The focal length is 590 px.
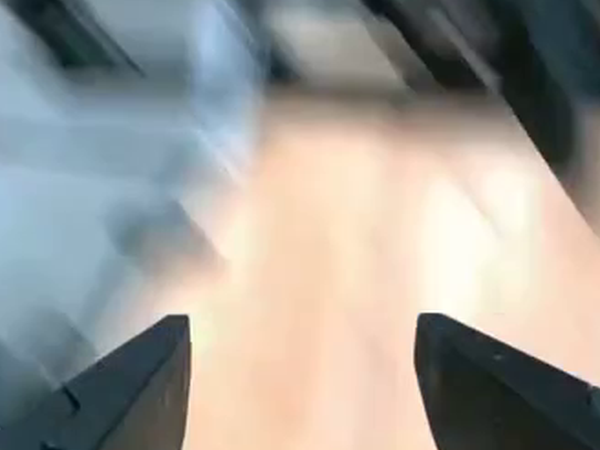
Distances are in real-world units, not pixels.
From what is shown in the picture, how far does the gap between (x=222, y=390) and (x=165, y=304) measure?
107 mm

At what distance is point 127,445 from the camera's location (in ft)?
0.22

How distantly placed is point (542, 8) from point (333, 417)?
0.852ft

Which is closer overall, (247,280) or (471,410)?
(471,410)

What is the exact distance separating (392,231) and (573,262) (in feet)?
0.47

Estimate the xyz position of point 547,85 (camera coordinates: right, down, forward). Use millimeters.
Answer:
(89, -50, 223)

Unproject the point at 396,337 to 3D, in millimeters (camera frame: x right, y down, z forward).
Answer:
(67, 80, 425)

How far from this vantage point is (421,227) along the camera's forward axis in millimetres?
532

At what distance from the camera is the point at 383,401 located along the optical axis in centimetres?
38.2

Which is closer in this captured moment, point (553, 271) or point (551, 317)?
point (551, 317)

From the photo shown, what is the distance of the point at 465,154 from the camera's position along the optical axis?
2.050 feet

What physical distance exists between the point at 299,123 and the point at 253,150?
7.7 cm

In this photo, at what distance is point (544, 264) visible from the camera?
47.9 centimetres

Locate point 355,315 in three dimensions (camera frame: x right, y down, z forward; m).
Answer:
(0.040, 0.068, 0.447)

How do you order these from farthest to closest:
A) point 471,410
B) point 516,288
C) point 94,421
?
1. point 516,288
2. point 471,410
3. point 94,421

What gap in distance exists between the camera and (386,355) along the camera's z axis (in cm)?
41.3

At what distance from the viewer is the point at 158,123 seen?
75.1 centimetres

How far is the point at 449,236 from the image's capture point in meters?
0.52

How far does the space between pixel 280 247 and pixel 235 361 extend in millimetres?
134

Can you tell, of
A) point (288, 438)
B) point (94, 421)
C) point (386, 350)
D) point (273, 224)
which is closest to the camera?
point (94, 421)

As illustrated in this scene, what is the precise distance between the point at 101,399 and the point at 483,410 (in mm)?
52

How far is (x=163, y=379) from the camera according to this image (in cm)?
8.2

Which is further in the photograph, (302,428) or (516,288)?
(516,288)
